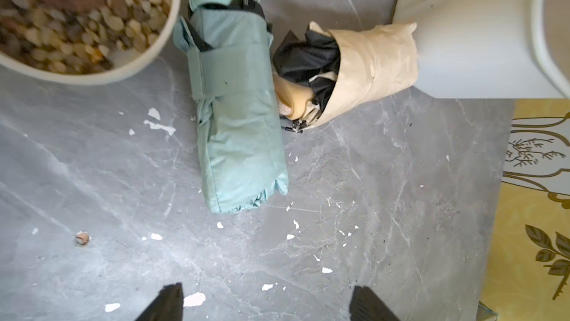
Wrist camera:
Q: At what distance from the camera does the teal umbrella near (236, 108) appear?
A: 17.7 centimetres
Q: The beige umbrella near (368, 66), left of the hand or right of it?
A: right
Q: how much further does the gripper need to advance to be level with the beige umbrella near (368, 66)
A: 15.8 centimetres
